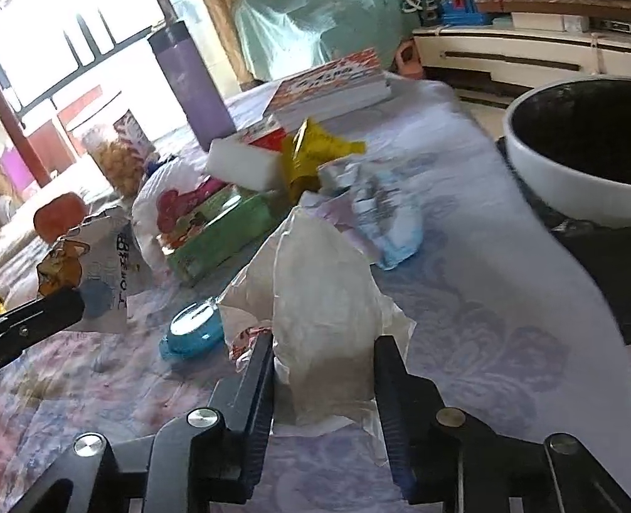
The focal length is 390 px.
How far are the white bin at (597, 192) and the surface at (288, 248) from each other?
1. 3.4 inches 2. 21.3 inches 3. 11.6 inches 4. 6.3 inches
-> 4. 6.3 inches
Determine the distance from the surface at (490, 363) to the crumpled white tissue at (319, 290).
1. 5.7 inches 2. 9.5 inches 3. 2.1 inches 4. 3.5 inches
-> 4. 3.5 inches
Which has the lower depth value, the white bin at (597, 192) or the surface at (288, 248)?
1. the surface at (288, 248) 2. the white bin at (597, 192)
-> 1. the surface at (288, 248)
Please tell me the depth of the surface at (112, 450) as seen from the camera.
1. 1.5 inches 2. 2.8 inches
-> 2. 2.8 inches
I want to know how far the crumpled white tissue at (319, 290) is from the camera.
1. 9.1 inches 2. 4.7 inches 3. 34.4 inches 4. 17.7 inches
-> 2. 4.7 inches
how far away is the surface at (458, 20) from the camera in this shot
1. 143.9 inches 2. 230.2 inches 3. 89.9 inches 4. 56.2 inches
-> 4. 56.2 inches
